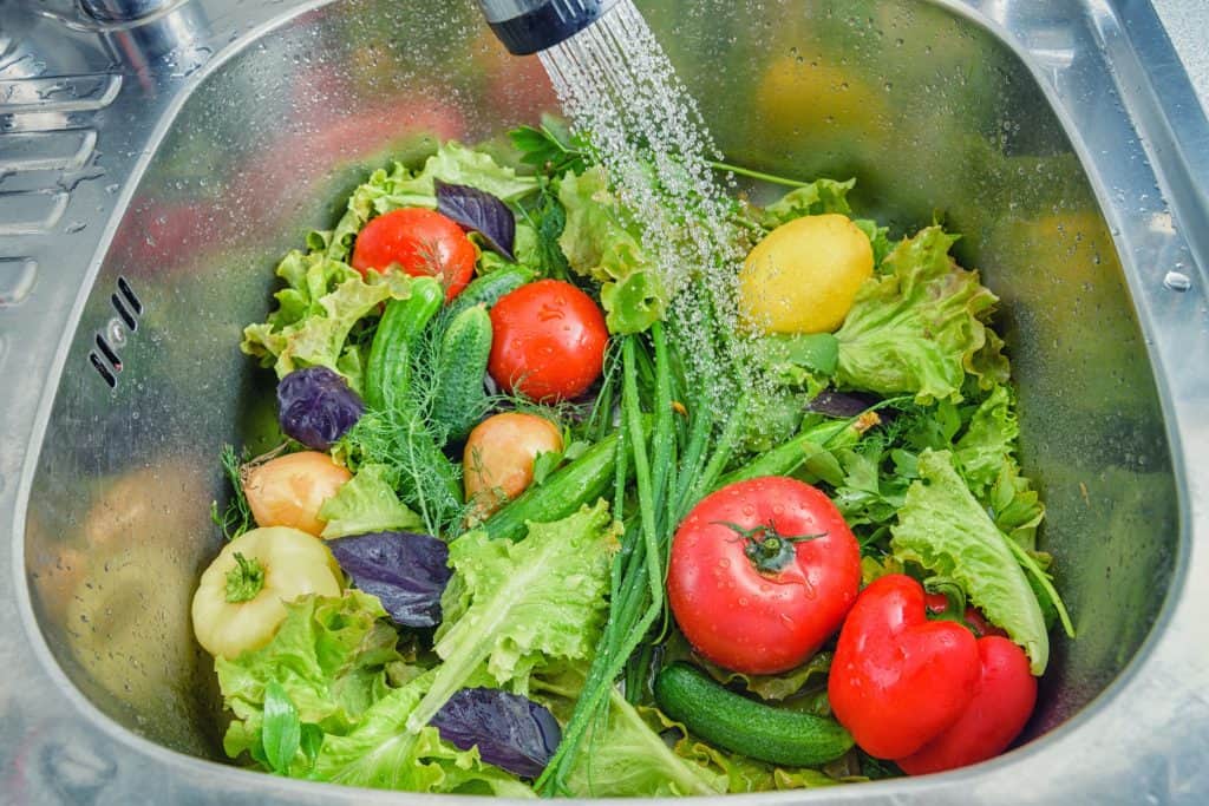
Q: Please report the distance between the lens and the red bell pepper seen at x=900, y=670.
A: 69.9 cm
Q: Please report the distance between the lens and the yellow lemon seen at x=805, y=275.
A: 89.6 cm
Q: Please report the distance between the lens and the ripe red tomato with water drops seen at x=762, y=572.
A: 74.5 cm
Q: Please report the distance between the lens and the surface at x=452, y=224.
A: 94.3 cm
